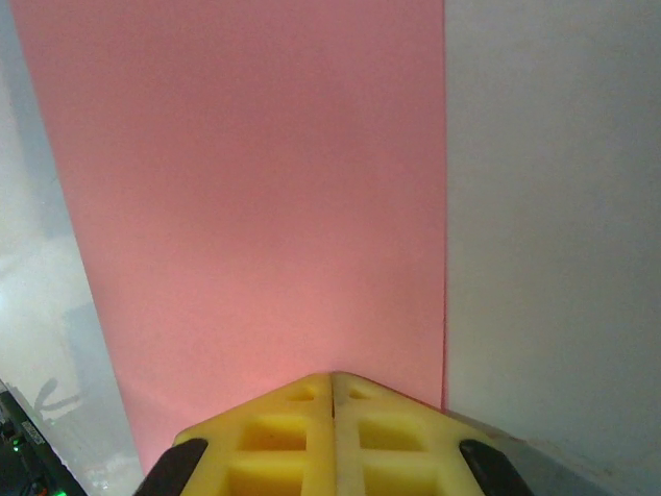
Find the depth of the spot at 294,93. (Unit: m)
The distance from the camera to the spot at 294,93 is 0.078 m.

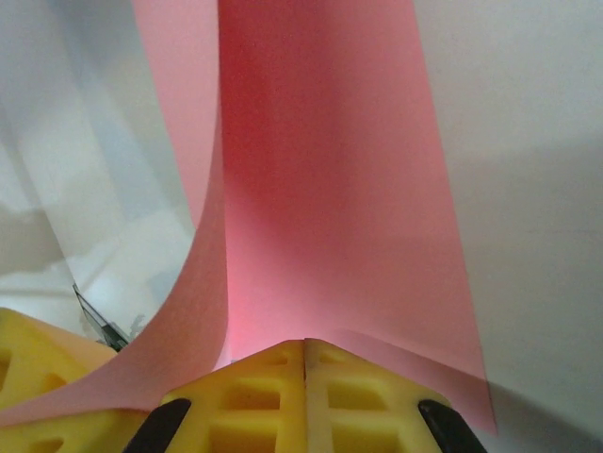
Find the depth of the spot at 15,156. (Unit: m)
The distance from the camera to the spot at 15,156 is 0.596 m.

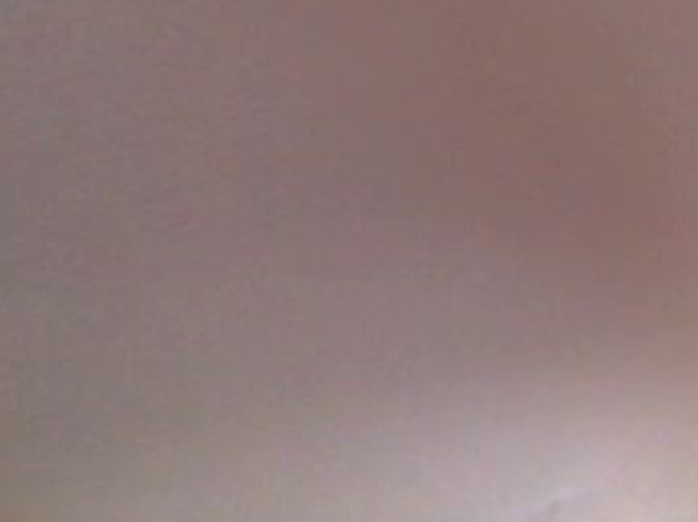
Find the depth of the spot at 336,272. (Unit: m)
The distance from the camera to the spot at 336,272 is 0.102 m.

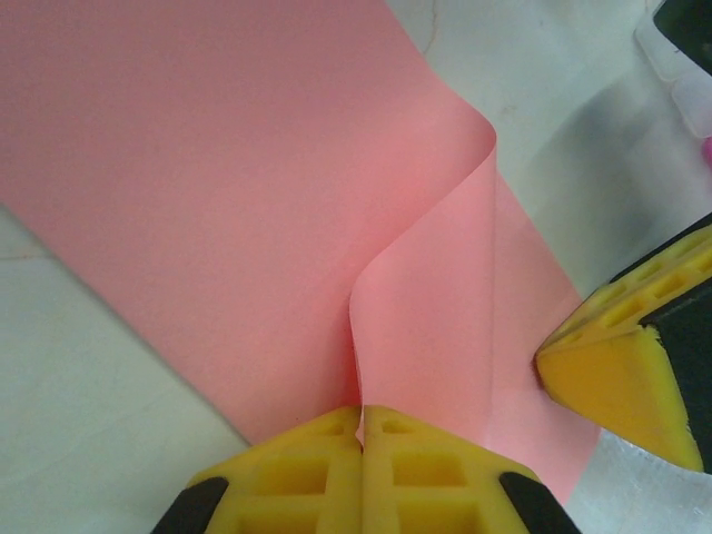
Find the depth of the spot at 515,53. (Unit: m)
The distance from the camera to the spot at 515,53 is 0.136 m.

